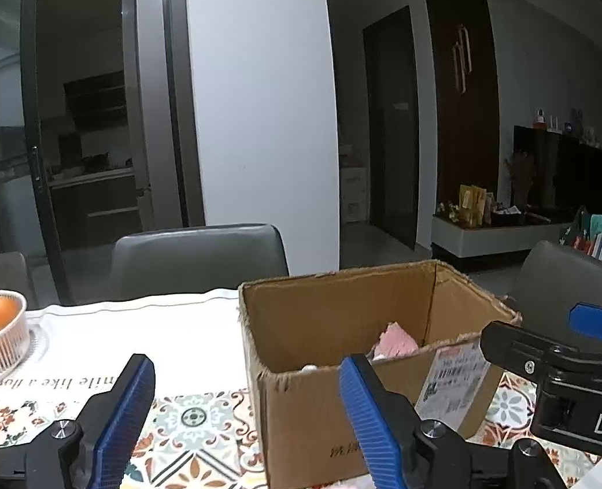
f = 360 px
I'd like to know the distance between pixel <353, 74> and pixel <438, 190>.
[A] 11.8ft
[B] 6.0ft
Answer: [B] 6.0ft
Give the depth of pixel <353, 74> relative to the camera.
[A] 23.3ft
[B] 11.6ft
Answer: [B] 11.6ft
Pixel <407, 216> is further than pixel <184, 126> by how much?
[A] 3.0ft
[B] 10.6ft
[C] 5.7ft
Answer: [C] 5.7ft
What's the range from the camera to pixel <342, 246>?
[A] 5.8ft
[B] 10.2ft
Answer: [B] 10.2ft
